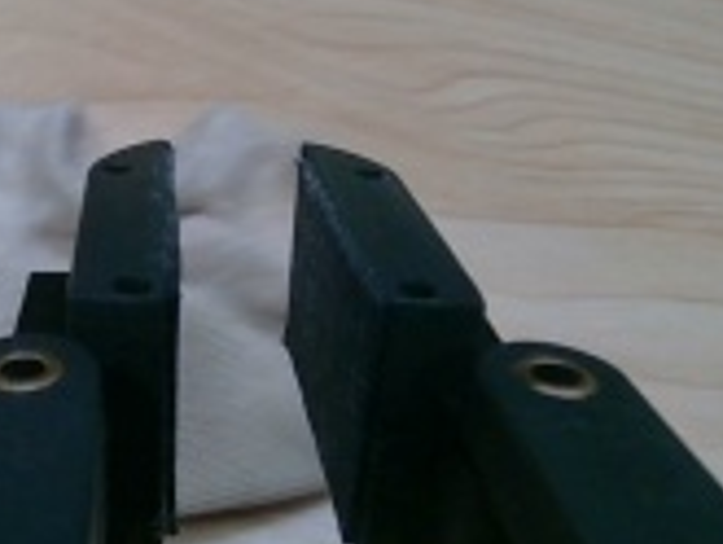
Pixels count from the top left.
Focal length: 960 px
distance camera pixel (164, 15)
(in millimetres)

204 millimetres

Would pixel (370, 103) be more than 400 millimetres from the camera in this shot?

No

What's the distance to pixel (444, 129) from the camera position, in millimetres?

201 millimetres

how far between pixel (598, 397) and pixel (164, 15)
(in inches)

6 inches

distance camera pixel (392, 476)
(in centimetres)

8 centimetres

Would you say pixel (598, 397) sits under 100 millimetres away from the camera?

Yes

